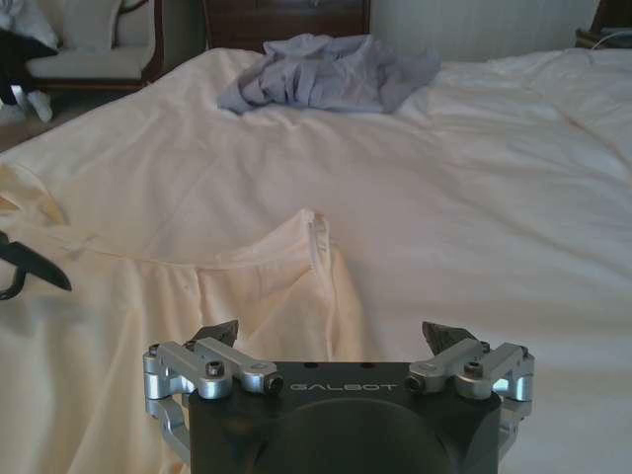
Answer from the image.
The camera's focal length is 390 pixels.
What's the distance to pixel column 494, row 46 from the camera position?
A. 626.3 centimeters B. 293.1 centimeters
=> B
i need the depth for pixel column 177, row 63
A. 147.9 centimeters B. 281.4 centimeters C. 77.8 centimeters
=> B
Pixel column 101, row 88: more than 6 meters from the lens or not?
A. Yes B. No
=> B
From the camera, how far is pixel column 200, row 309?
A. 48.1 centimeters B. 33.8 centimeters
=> B
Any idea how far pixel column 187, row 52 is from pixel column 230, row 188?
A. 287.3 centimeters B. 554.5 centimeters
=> A
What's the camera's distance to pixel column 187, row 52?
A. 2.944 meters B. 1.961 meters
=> A
